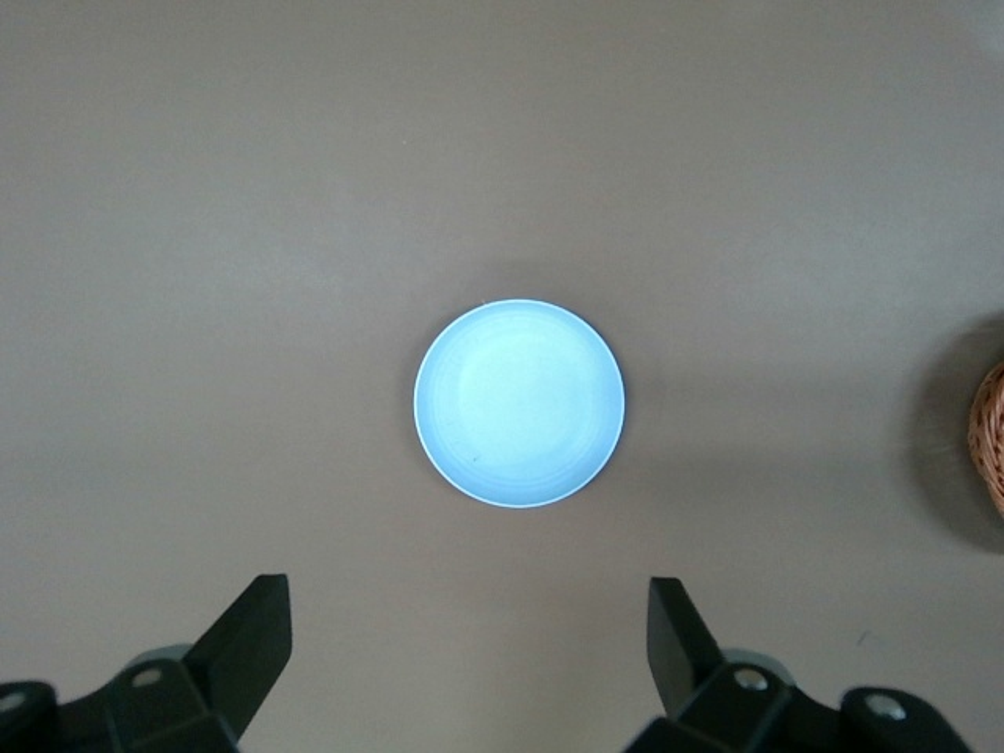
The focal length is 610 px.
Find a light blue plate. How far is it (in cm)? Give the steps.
Pixel: (518, 385)
Endpoints: (414, 403), (623, 403)
Size in the image = 623 − 414 = 209 px
True size ≈ 19.8 cm
Depth = focal length × true size ÷ size in the image = 610 × 19.8 ÷ 209 = 57.8 cm
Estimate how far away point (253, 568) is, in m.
0.623
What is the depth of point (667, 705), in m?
0.134
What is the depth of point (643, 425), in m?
0.602
